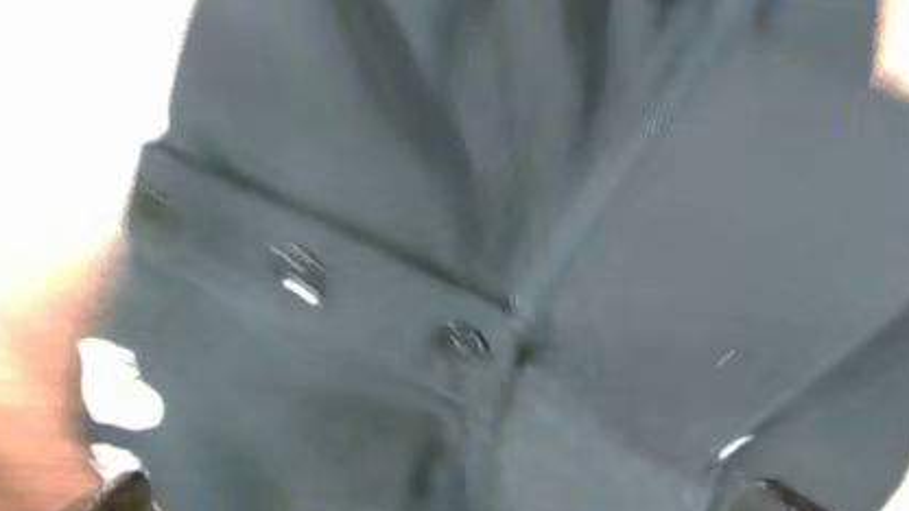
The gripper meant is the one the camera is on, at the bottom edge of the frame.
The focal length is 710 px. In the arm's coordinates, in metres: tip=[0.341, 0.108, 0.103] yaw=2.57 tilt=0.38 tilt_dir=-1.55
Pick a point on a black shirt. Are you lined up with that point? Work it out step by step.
Black shirt: at (510, 232)
Spot straight below the gripper: (544, 329)
Gap right in the picture: about -0.011 m
Gap up in the picture: about 0.028 m
Picture right, in the arm's axes = (cos(yaw), sin(yaw)) = (cos(2.57), sin(2.57)) = (-0.841, 0.541)
Picture up, in the arm's axes = (-sin(yaw), cos(yaw)) = (-0.541, -0.841)
Move = gap right * picture right + gap up * picture up = -0.011 * (-0.841, 0.541) + 0.028 * (-0.541, -0.841) = (-0.006, -0.029) m
Target = tip + move = (0.341, 0.108) + (-0.006, -0.029) = (0.335, 0.079) m
Length of the move = sqrt((-0.006)^2 + (-0.029)^2) = 0.030 m
Lined up (within 0.02 m)? 0.030 >= 0.02, so no
